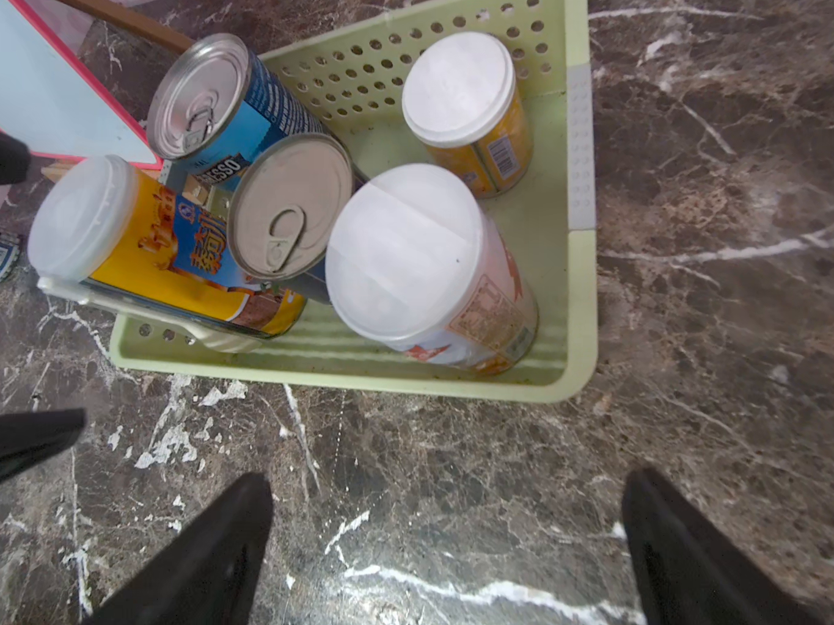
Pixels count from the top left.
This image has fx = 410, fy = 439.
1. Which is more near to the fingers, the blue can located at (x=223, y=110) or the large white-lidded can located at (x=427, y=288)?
The large white-lidded can is the nearer one.
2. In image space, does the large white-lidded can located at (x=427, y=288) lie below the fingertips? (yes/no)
No.
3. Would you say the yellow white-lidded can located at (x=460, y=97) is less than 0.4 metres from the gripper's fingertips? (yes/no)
yes
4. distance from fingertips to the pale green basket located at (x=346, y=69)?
The fingertips are 0.28 metres from the pale green basket located at (x=346, y=69).
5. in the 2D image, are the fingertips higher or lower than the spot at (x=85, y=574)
In the 2D image, the fingertips appear higher than the spot at (x=85, y=574).
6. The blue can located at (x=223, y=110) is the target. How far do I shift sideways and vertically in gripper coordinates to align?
The sideways and vertical offset from the gripper's axis to the blue can located at (x=223, y=110) is 0.13 metres left and 0.05 metres up.
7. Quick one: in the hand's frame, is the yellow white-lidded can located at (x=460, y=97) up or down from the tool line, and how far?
The gripper's vertical error to the yellow white-lidded can located at (x=460, y=97), expressed in its own frame, is 0.06 metres up.
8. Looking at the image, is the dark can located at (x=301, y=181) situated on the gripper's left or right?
From what I can see, left.
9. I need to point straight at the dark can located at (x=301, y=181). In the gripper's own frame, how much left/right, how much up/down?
Aligning the claw with the dark can located at (x=301, y=181) in the gripper's own frame takes 0.07 metres left and 0.03 metres up.
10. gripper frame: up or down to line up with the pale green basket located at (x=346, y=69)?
For pointing at the pale green basket located at (x=346, y=69), the required vertical shift in the gripper's own frame is up.
